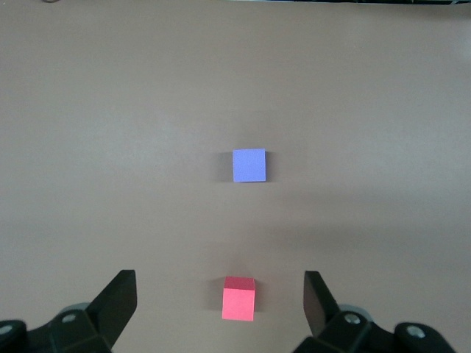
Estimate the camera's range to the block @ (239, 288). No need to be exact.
about 55 centimeters
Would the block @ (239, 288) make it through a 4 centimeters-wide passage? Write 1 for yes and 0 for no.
0
